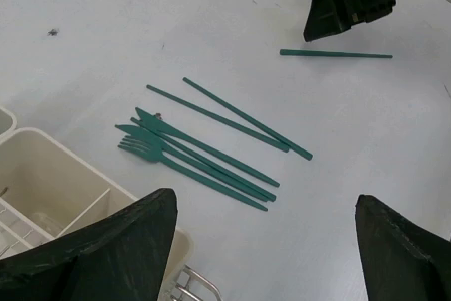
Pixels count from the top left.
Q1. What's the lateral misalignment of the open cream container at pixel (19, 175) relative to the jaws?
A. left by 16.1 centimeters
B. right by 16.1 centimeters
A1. A.

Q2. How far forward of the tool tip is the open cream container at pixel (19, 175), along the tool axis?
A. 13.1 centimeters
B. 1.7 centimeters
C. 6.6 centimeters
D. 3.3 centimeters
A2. C.

